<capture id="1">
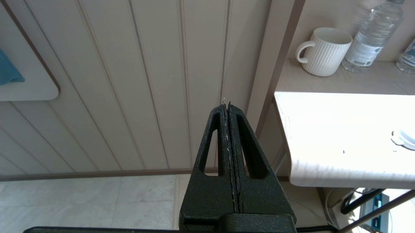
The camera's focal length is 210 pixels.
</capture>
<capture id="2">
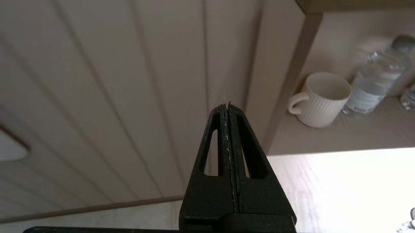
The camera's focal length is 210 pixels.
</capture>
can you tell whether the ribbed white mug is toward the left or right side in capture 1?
right
